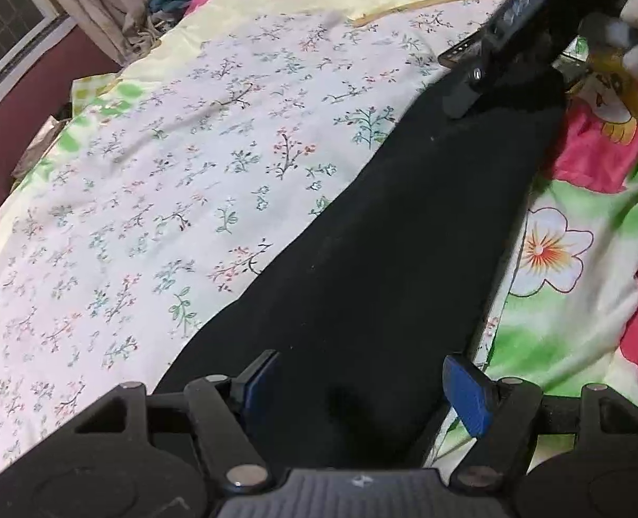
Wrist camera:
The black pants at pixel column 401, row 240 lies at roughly 202 mm from the camera.
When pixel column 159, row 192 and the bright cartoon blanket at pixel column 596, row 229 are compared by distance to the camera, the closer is the bright cartoon blanket at pixel column 596, row 229.
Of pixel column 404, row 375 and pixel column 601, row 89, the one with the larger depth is pixel column 601, row 89.
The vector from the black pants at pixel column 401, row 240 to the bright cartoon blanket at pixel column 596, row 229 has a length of 108 mm.
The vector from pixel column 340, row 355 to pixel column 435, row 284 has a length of 59 mm.
